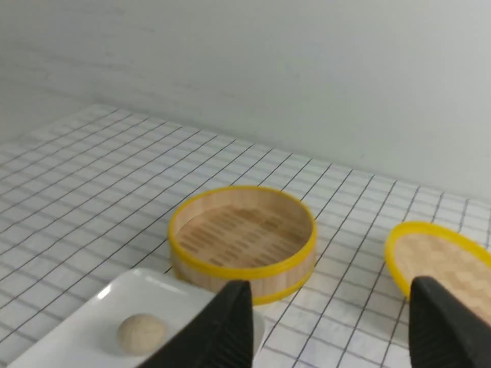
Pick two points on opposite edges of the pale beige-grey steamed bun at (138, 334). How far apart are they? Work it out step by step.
True size ≈ 5.4 cm
Edges: (117, 334), (164, 334)
Size in pixels = 164 - 117 = 47 px
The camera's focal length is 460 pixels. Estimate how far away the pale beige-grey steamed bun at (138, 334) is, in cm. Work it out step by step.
Depth = focal length × true size / size in pixels = 460 × 5.4 / 47 = 52.9 cm
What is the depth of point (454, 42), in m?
0.80
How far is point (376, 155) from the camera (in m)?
0.98
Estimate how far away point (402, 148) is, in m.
0.95
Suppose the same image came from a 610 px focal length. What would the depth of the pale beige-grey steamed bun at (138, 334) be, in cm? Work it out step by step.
Depth = focal length × true size / size in pixels = 610 × 5.4 / 47 = 70.1 cm
